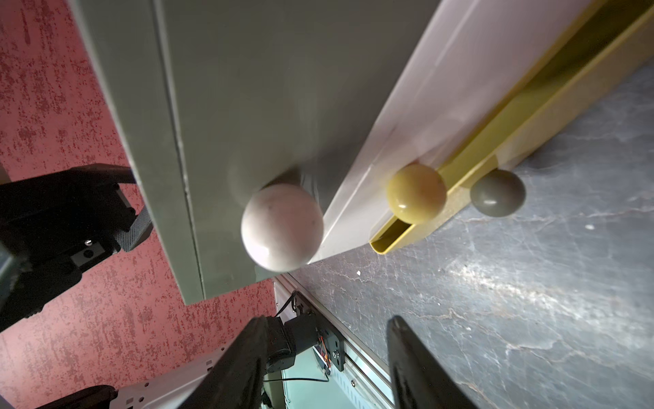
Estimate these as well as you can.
Q1. The white knob at x=281, y=227 width, in mm?
A1. Maybe 27 mm.

Q2. How far is the yellow drawer at x=470, y=170 from where the picture was taken, in mm?
A2. Maybe 130 mm.

Q3. Give me the range from the camera to the yellow knob at x=416, y=193. Report lengths in mm.
A3. 111 mm, roughly.

Q4. Tell me how far into the scene the grey knob at x=497, y=193 sits, measured from the camera. Report lengths in mm.
A4. The camera is 139 mm from the grey knob at x=497, y=193.

